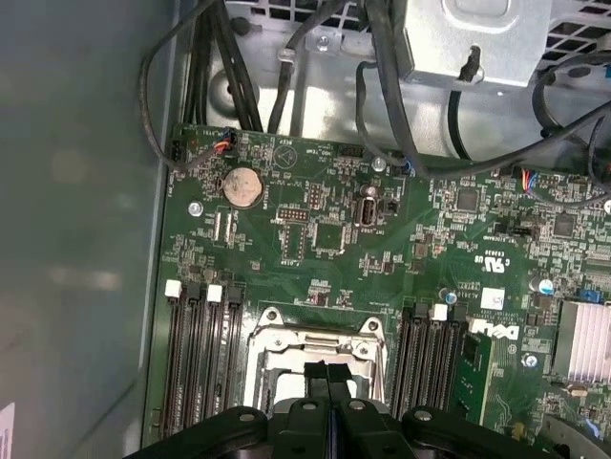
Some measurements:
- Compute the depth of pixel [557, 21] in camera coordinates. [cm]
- Approximately 17.8 cm
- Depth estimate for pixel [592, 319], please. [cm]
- Approximately 20.5 cm
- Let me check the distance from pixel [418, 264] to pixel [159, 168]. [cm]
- Approximately 14.8 cm
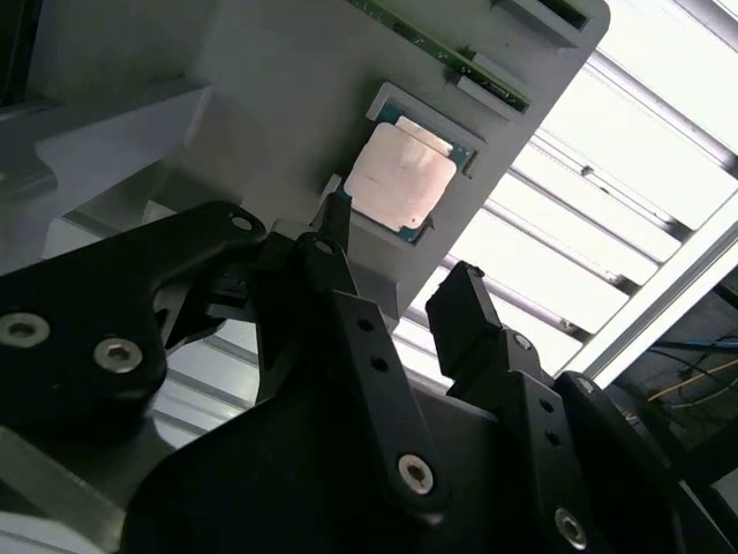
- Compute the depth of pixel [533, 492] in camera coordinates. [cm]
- Approximately 6.9 cm
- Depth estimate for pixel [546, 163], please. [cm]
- Approximately 23.1 cm
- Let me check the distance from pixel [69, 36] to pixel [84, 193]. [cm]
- Approximately 11.7 cm
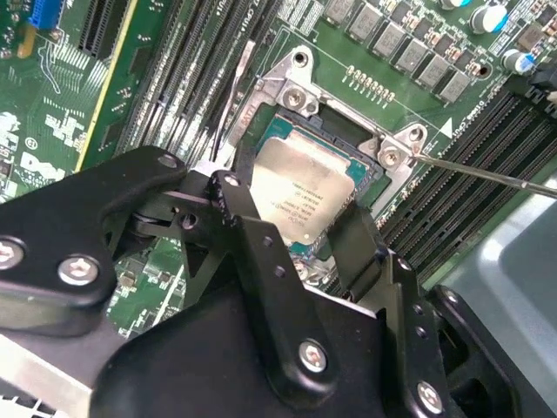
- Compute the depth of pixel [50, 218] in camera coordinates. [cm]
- Approximately 6.6 cm
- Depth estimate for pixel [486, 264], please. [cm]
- Approximately 16.4 cm
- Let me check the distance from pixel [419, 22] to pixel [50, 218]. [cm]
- Approximately 13.1 cm
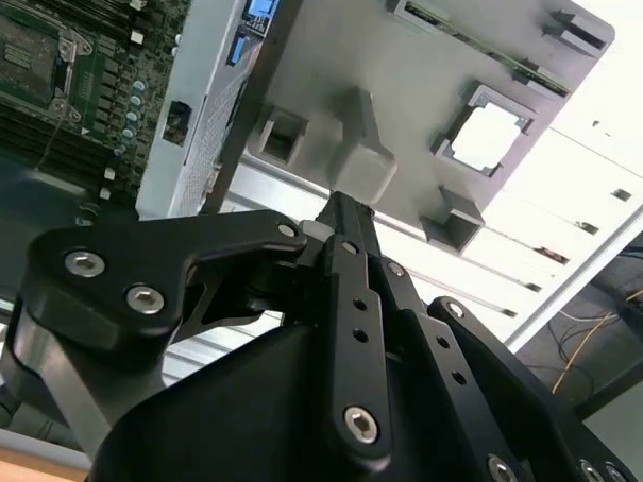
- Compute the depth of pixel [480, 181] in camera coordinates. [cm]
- Approximately 36.7 cm
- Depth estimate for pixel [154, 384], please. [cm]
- Approximately 7.0 cm
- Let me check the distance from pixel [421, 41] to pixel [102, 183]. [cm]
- Approximately 28.9 cm
